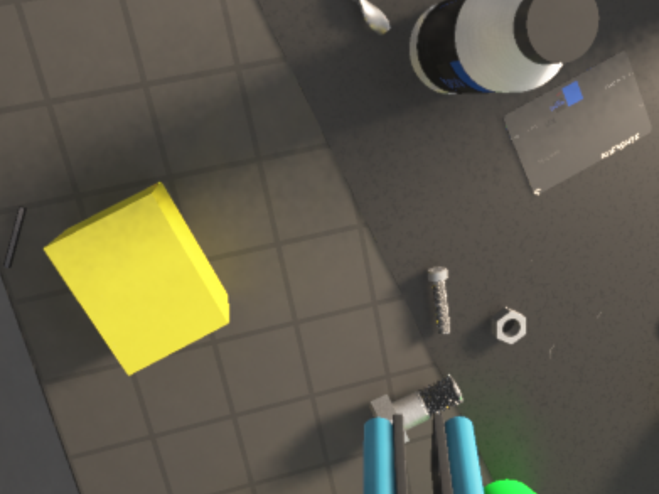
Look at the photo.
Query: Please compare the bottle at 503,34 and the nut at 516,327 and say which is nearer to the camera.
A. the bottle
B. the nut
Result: A.
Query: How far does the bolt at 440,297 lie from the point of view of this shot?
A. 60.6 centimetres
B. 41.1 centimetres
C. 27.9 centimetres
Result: B.
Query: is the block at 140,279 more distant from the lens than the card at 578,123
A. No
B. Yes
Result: A.
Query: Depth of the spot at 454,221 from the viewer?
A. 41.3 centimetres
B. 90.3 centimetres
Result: A.
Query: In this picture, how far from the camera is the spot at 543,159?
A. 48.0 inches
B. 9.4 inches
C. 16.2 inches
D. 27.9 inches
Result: C.
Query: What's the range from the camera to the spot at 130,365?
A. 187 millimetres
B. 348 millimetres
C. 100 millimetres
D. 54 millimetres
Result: B.
